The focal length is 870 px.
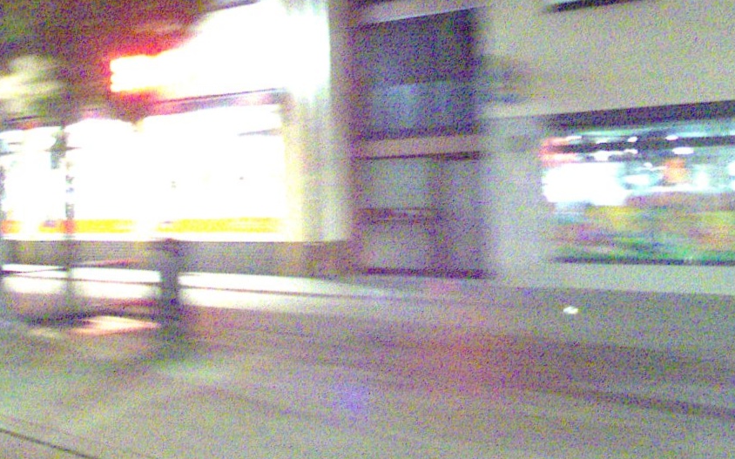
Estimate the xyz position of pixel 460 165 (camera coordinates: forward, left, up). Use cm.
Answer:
(1510, -158, 107)

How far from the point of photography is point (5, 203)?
9.37m

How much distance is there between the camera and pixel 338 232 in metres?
15.9

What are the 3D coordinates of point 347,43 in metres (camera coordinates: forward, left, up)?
(15.88, 0.37, 3.33)

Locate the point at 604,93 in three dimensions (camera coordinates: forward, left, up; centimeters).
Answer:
(1290, -344, 193)

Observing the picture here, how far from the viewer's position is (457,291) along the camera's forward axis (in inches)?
546

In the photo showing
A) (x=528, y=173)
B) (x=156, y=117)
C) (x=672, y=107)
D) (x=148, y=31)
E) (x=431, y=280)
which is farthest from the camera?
(x=431, y=280)

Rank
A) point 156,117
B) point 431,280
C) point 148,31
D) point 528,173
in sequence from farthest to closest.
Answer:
point 431,280
point 528,173
point 156,117
point 148,31

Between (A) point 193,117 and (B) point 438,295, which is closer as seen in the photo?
(B) point 438,295

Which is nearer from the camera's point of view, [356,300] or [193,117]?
[356,300]

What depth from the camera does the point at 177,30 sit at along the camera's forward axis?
418 inches

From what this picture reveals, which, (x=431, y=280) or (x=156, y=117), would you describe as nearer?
(x=156, y=117)

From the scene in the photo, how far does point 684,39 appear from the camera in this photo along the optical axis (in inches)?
486

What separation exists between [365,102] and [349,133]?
65 cm

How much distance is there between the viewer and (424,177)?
15.4 m

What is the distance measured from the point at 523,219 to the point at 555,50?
2.56 meters

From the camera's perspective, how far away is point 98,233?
732 inches

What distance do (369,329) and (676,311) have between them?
3.93 m

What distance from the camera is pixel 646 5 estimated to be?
12.6 m

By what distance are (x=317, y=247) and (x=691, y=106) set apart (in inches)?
258

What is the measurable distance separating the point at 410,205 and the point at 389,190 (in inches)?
19.8

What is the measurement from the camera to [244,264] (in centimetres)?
1645

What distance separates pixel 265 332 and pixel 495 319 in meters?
2.83
